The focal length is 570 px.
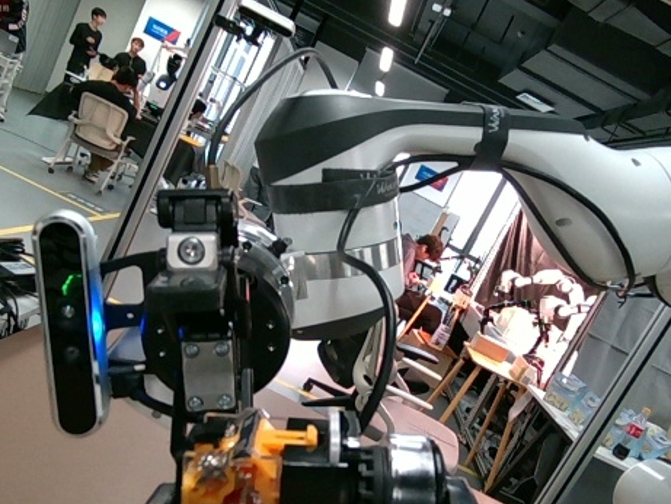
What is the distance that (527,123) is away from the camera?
401 millimetres

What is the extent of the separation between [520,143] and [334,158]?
0.137 meters

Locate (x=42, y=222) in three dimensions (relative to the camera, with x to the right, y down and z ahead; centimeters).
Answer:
(-10.3, -1.0, 20.1)

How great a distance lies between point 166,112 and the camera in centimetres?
121.4

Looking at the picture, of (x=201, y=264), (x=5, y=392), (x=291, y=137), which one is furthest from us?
(x=5, y=392)

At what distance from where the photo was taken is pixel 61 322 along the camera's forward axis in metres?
0.204

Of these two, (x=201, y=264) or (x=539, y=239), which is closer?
(x=201, y=264)

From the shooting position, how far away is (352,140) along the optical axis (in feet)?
1.196

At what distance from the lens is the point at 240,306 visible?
0.615 feet

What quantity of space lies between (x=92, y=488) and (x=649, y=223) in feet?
2.467

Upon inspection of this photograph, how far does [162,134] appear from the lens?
1219 millimetres

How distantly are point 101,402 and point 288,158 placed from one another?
205mm

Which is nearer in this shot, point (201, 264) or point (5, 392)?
point (201, 264)

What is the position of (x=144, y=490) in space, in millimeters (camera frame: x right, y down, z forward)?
(-279, 348, 806)

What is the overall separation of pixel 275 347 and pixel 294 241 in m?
0.165

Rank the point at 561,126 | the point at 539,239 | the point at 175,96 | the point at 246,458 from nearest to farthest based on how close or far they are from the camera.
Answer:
1. the point at 246,458
2. the point at 561,126
3. the point at 539,239
4. the point at 175,96

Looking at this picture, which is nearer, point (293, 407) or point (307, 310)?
point (307, 310)

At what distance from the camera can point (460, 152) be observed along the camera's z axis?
0.395 meters

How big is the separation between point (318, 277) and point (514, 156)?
16.6 cm

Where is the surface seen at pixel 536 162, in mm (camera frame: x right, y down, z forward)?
(144, -64, 405)

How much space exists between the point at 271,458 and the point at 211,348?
4.2 cm

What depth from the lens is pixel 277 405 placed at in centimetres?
129.5

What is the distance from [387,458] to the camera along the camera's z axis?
15.2 centimetres
